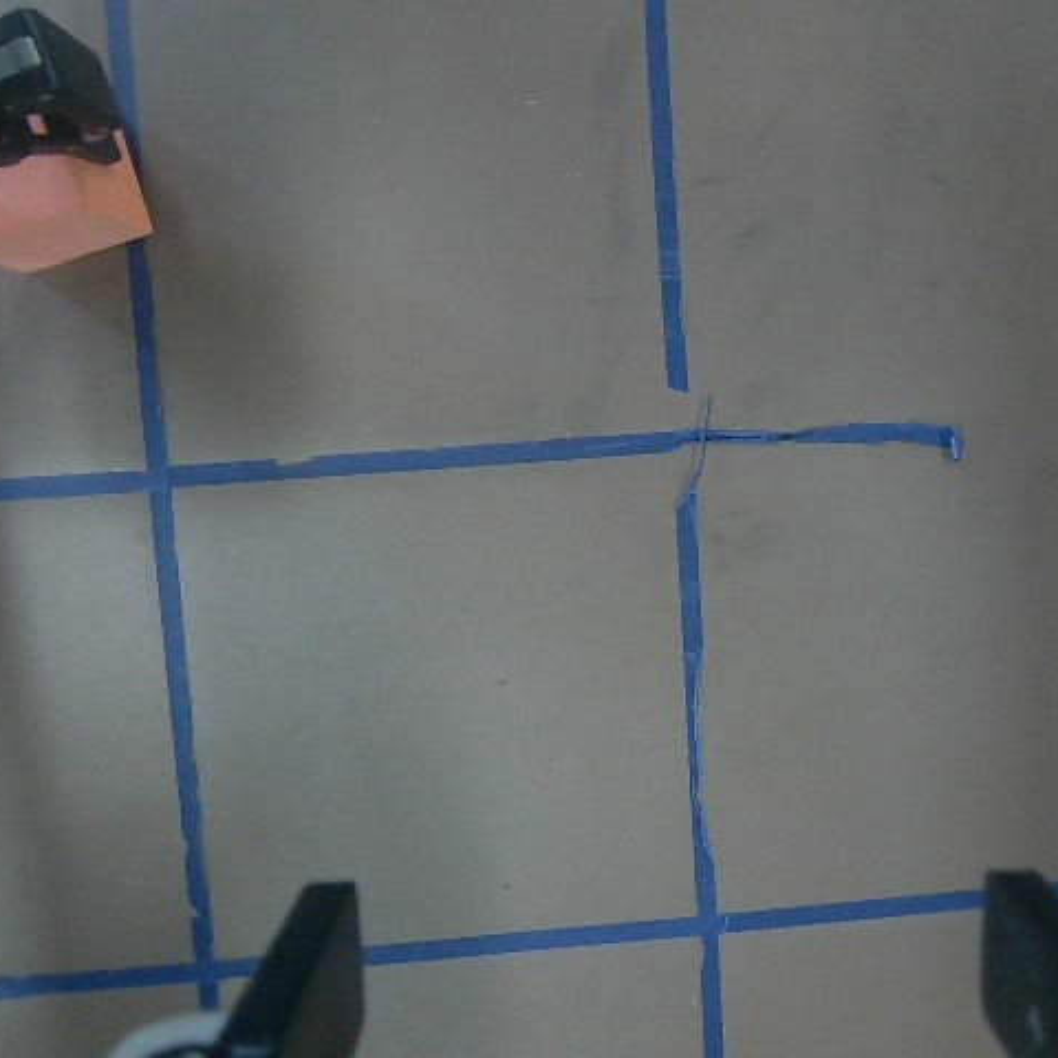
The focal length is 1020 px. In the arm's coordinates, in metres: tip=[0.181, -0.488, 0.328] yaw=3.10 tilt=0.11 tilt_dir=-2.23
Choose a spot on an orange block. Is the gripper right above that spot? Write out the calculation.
Orange block: at (47, 210)
Where the gripper would land: (576, 643)
Offset right in the picture ≈ -0.208 m
Offset up in the picture ≈ 0.187 m
Picture right, in the arm's axes = (cos(yaw), sin(yaw)) = (cos(3.10), sin(3.10)) = (-0.999, 0.042)
Picture up, in the arm's axes = (-sin(yaw), cos(yaw)) = (-0.042, -0.999)
Move = offset right × picture right + offset up × picture up = -0.208 × (-0.999, 0.042) + 0.187 × (-0.042, -0.999) = (0.200, -0.196) m
New position = tip + move = (0.181, -0.488) + (0.200, -0.196) = (0.381, -0.684) m
Distance to move = √(0.200² + (-0.196)²) = 0.280 m
Lined up (within 0.02 m)? 0.280 ≥ 0.02, so no
